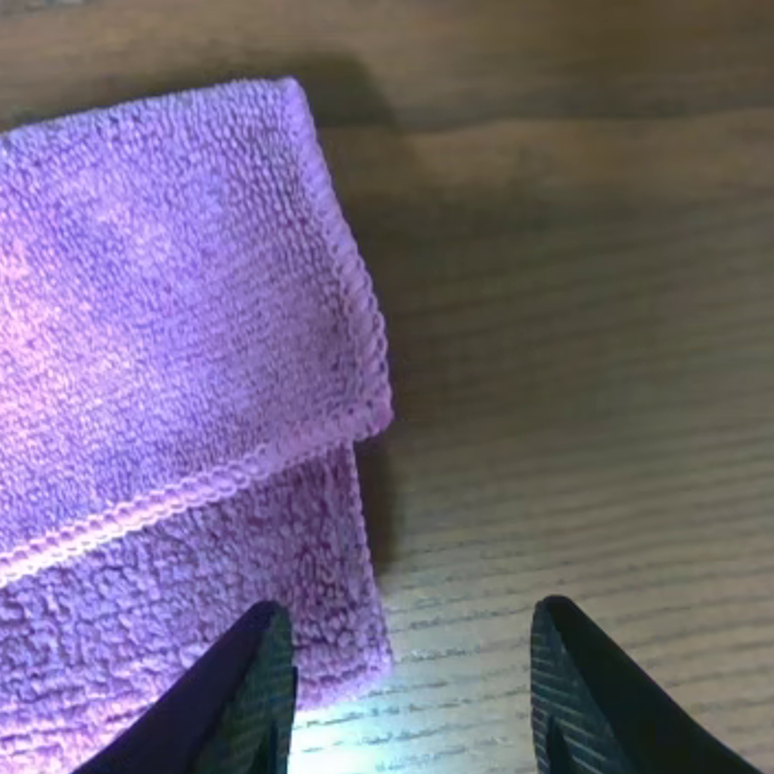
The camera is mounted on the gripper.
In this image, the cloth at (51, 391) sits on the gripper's left.
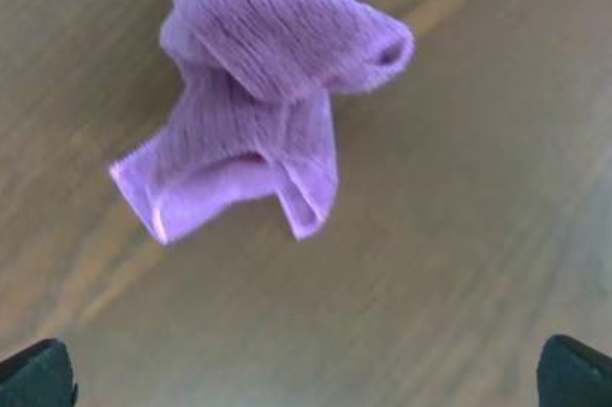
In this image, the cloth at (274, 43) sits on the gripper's left.
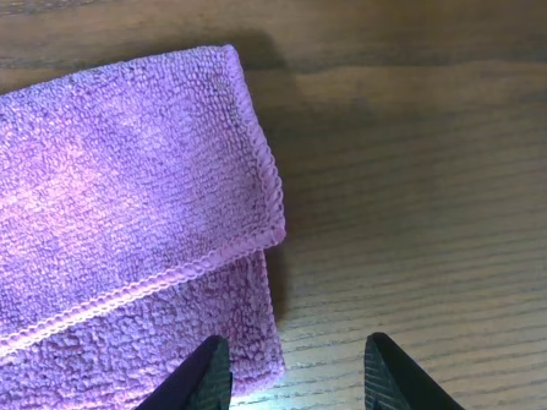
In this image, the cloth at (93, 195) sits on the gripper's left.
